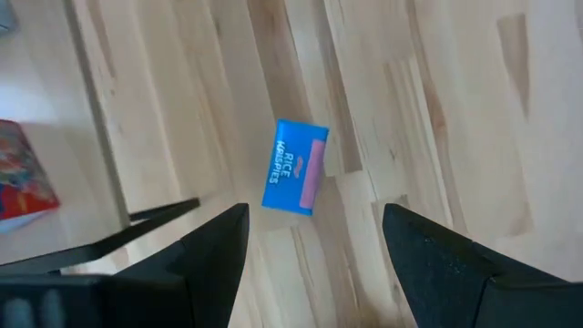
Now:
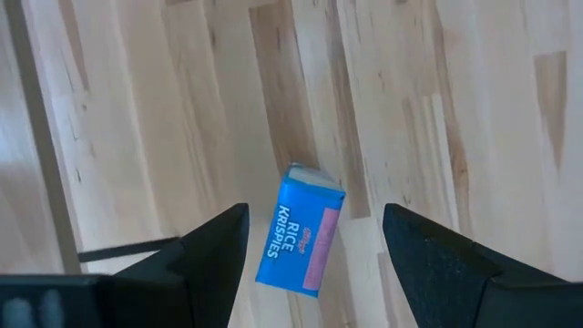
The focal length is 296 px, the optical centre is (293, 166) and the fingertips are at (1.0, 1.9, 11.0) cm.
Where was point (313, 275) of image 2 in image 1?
[307, 195]
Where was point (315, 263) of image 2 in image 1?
[308, 185]
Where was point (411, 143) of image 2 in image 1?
[393, 102]
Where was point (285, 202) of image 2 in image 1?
[281, 138]
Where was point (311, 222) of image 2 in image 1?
[303, 152]
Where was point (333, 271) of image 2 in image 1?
[332, 216]
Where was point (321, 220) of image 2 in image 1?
[310, 149]
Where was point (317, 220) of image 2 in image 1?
[308, 149]
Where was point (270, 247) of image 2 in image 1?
[271, 175]
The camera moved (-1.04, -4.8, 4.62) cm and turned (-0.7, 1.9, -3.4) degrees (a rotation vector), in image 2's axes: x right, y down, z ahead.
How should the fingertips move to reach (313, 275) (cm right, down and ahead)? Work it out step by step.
Match in image 1: (307, 195)
Lens distortion: small
Without the rotation = (307, 195) rotated by (0.7, -1.9, 3.4) degrees = (296, 192)
Parallax in y = 192 − 275 = -83 px
Pixels from centre = 192 − 166 = 26 px
Depth = (focal length × move down − pixels from centre × move ahead) / parallax = (296 × (-4.8) − 26 × 4.62) / (-83) = (-1420.8 − 120.12) / (-83) = -1540.92 / (-83) = 18.6 cm
Right of the camera = (x − centre x) × depth / focal length = (313 − 293) × 18.6 / 296 = 1.3 cm
Down from the camera = (y − centre y) × depth / focal length = (275 − 166) × 18.6 / 296 = 6.8 cm
Offset = (right, down, depth) − fingertips = (1.3, 6.8, 18.6) − (1.0, 1.9, 11.0) = (0.3, 4.9, 7.6) cm
Between the fingers? no
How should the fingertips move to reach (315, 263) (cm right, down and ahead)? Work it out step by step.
Match in image 1: (308, 185)
Lens distortion: small
Without the rotation = (308, 185) rotated by (0.7, -1.9, 3.4) degrees = (297, 182)
Parallax in y = 182 − 263 = -81 px
Pixels from centre = 182 − 166 = 16 px
Depth = (focal length × move down − pixels from centre × move ahead) / parallax = (296 × (-4.8) − 16 × 4.62) / (-81) = (-1420.8 − 73.92) / (-81) = -1494.72 / (-81) = 18.5 cm
Right of the camera = (x − centre x) × depth / focal length = (315 − 293) × 18.5 / 296 = 1.4 cm
Down from the camera = (y − centre y) × depth / focal length = (263 − 166) × 18.5 / 296 = 6.1 cm
Offset = (right, down, depth) − fingertips = (1.4, 6.1, 18.5) − (1.0, 1.9, 11.0) = (0.4, 4.2, 7.5) cm
Between the fingers? no
